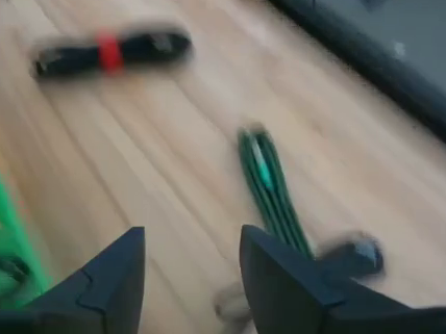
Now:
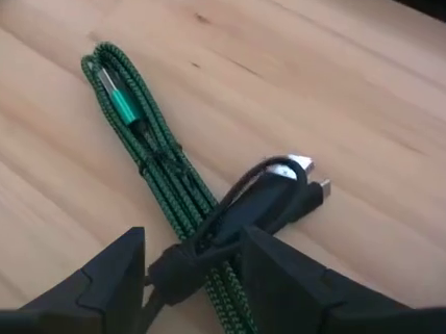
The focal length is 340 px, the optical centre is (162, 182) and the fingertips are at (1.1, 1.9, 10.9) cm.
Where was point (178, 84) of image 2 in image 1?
[299, 171]
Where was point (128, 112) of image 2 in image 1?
[268, 180]
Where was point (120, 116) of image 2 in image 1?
[261, 179]
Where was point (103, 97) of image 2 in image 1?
[250, 163]
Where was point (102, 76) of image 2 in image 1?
[255, 148]
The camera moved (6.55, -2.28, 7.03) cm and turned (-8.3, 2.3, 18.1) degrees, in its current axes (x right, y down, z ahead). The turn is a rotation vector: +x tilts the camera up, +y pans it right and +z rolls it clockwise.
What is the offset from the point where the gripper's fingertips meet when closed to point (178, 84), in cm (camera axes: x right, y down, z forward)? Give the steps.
In image 1: (299, 171)
Lens distortion: small
Corrected for the turn = (299, 171) rotated by (8.3, -2.3, -18.1) degrees = (269, 82)
Parallax in x = 269 − 178 = 91 px
Pixels from centre = 269 − 162 = 107 px
Depth = (focal length × move right − pixels from centre × move ahead) ÷ parallax = (340 × 6.55 − 107 × 7.03) ÷ 91 = (2227 − 752.21) ÷ 91 = 1474.79 ÷ 91 = 16.2 cm
Right of the camera = (x − centre x) × depth ÷ focal length = (178 − 162) × 16.2 ÷ 340 = 0.8 cm
Down from the camera = (y − centre y) × depth ÷ focal length = (84 − 182) × 16.2 ÷ 340 = -4.7 cm
Offset = (right, down, depth) − fingertips = (0.8, -4.7, 16.2) − (1.1, 1.9, 10.9) = (-0.3, -6.6, 5.3) cm
If I closed now, would that point be between the fingertips? no
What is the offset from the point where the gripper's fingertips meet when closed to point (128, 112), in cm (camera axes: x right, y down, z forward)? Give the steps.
In image 1: (268, 180)
Lens distortion: small
Corrected for the turn = (268, 180) rotated by (8.3, -2.3, -18.1) degrees = (242, 100)
Parallax in x = 242 − 128 = 114 px
Pixels from centre = 242 − 162 = 80 px
Depth = (focal length × move right − pixels from centre × move ahead) ÷ parallax = (340 × 6.55 − 80 × 7.03) ÷ 114 = (2227 − 562.4) ÷ 114 = 1664.6 ÷ 114 = 14.6 cm
Right of the camera = (x − centre x) × depth ÷ focal length = (128 − 162) × 14.6 ÷ 340 = -1.5 cm
Down from the camera = (y − centre y) × depth ÷ focal length = (112 − 182) × 14.6 ÷ 340 = -3.0 cm
Offset = (right, down, depth) − fingertips = (-1.5, -3.0, 14.6) − (1.1, 1.9, 10.9) = (-2.6, -4.9, 3.7) cm
If I closed now, would that point be between the fingertips? no
